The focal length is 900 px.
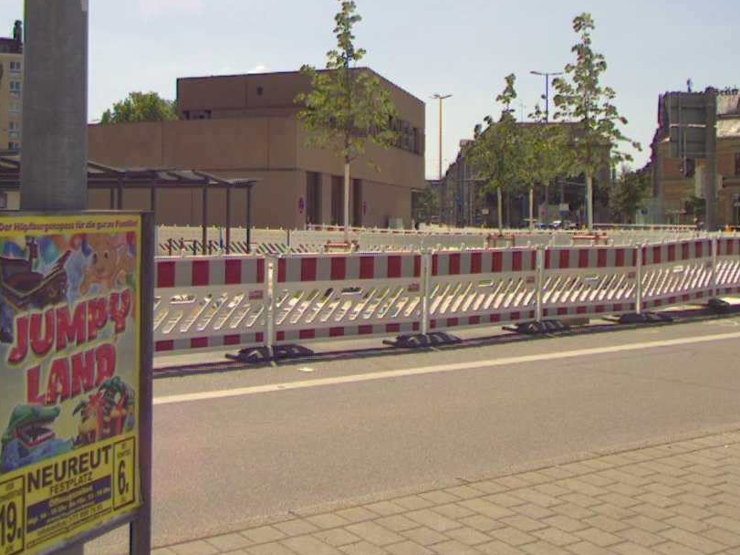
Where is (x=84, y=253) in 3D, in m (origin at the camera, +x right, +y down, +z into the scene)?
(-0.79, -0.06, 2.40)

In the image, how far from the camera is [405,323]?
1091 cm

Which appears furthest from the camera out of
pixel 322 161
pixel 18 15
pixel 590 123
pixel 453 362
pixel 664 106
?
pixel 664 106

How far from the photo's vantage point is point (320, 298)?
14948 mm

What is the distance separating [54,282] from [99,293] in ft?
0.59

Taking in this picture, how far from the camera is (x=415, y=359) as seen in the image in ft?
29.9

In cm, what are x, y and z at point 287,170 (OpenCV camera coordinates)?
(-276, -341, 2987)

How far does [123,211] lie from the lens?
8.48ft

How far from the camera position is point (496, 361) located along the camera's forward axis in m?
9.34

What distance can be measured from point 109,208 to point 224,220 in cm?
2815

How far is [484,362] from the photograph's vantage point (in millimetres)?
9141

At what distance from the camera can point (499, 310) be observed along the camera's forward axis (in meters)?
12.1

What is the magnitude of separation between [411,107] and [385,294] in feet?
112

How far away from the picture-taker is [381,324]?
35.1ft

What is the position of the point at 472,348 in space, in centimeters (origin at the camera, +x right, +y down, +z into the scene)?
(104, 71, 1016)

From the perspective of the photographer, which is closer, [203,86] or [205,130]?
[205,130]

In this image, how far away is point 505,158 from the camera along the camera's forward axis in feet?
88.6

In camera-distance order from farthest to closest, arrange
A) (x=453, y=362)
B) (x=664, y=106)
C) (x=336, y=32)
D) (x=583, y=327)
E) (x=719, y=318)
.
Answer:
1. (x=664, y=106)
2. (x=336, y=32)
3. (x=719, y=318)
4. (x=583, y=327)
5. (x=453, y=362)

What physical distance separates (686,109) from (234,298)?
84.8ft

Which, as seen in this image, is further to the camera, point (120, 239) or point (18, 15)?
point (120, 239)

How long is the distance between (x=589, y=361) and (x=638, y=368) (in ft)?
1.60

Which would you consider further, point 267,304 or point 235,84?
point 235,84

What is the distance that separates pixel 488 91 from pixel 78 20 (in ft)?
83.7
